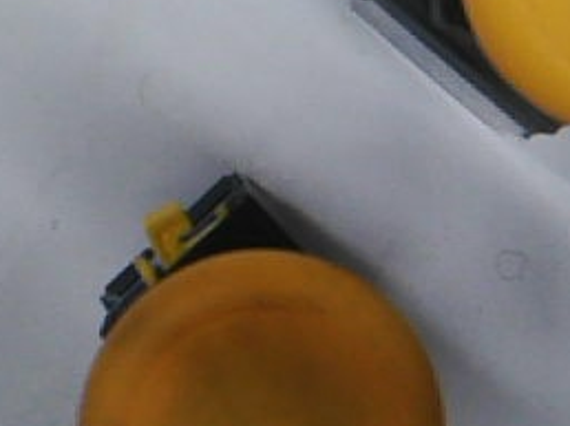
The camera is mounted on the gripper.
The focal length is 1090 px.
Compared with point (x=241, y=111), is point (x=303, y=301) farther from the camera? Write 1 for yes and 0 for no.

0

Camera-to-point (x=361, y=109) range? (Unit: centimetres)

18.7 centimetres.

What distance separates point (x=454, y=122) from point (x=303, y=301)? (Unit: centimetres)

Estimated: 8.4 centimetres.

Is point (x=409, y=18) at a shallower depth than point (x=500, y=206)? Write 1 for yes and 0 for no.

1

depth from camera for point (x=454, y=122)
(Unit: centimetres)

Estimated at 18.9 centimetres.

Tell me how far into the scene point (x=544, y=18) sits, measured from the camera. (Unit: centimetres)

That's 11.2 centimetres.

